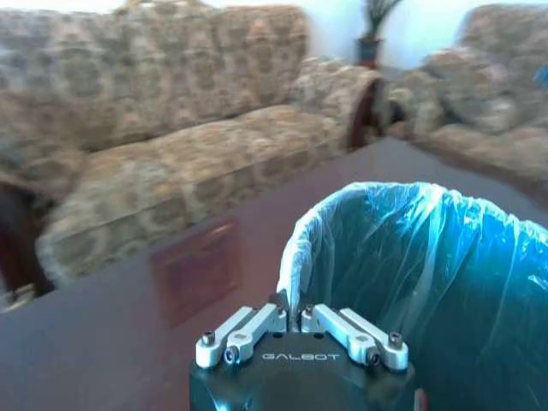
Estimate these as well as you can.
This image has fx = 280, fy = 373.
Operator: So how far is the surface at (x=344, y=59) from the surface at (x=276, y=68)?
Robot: around 1.152 m
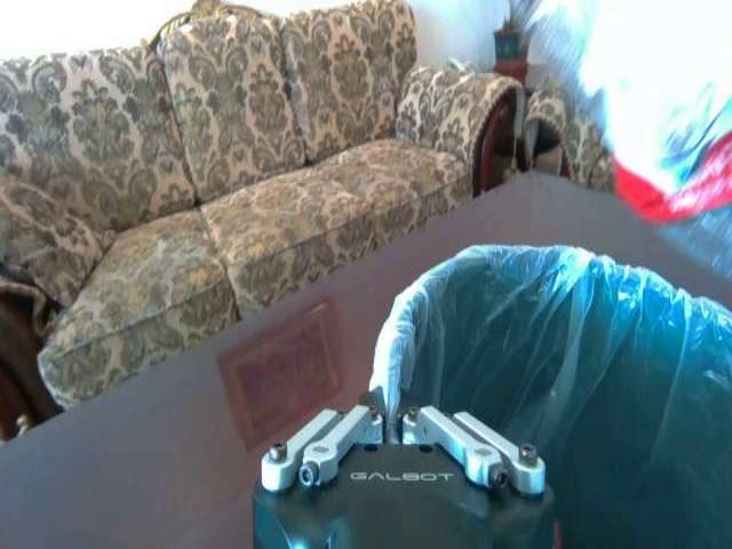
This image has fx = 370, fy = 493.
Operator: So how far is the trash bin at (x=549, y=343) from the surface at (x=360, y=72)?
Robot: around 1.768 m
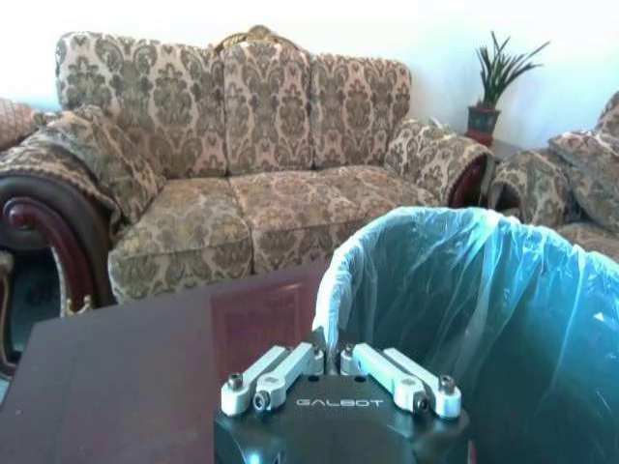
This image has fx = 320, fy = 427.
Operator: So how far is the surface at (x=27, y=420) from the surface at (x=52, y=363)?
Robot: around 0.119 m
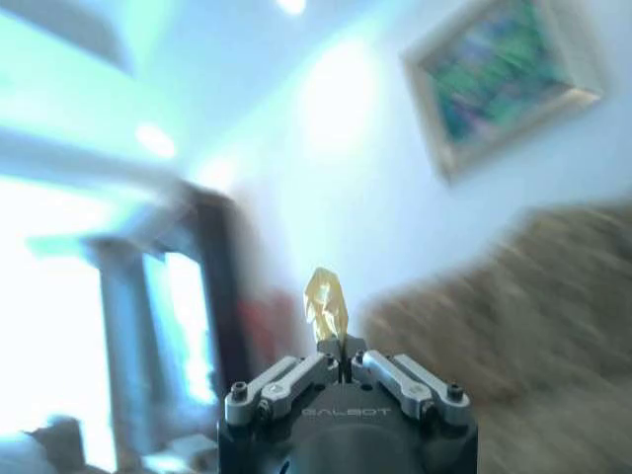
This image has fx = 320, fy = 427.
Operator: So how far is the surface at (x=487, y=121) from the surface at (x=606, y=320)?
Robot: around 0.955 m
